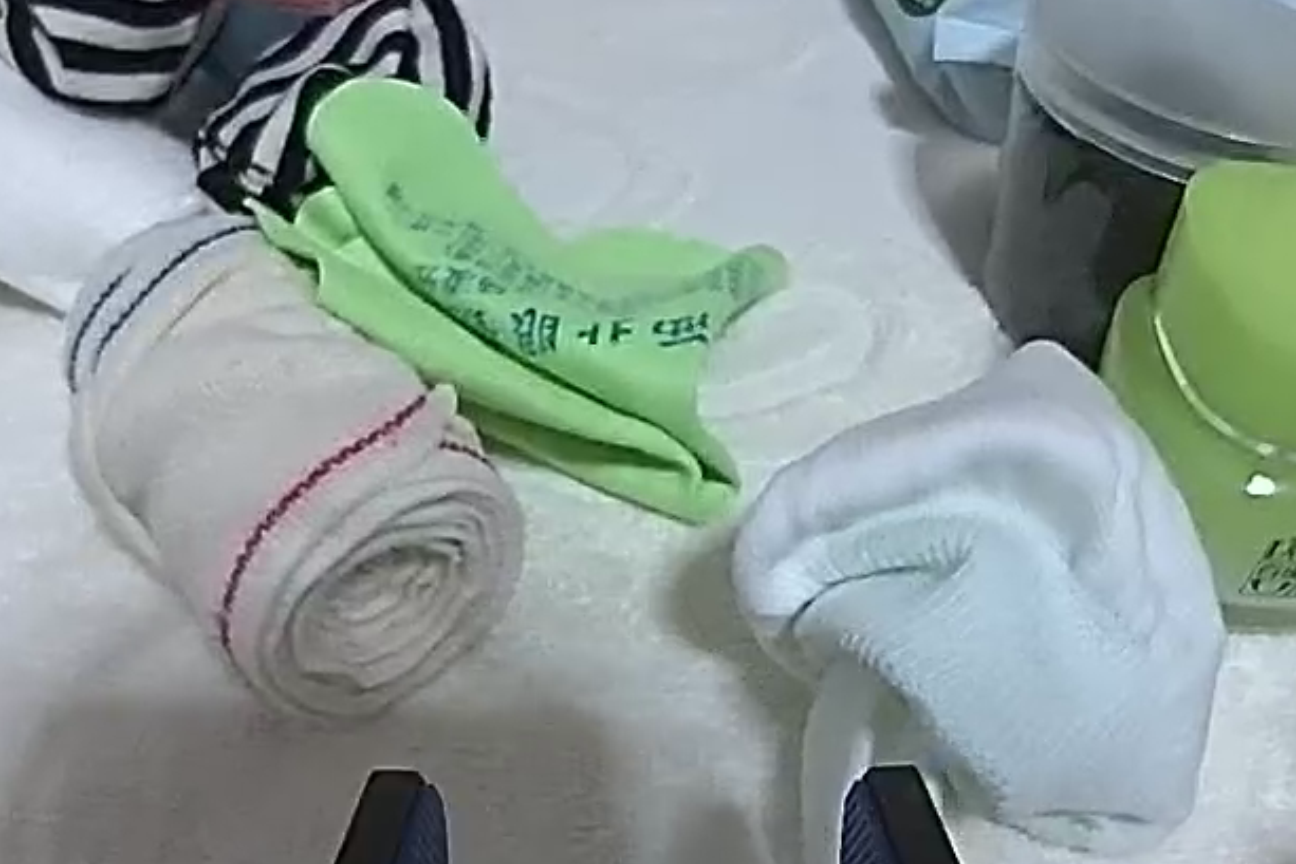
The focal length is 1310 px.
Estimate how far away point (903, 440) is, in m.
0.150
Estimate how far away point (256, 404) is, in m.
0.159
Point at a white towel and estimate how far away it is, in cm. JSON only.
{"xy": [316, 495], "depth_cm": 15.1}
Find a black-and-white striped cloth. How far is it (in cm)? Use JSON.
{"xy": [81, 1], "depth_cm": 21.2}
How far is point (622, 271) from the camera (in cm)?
24.3
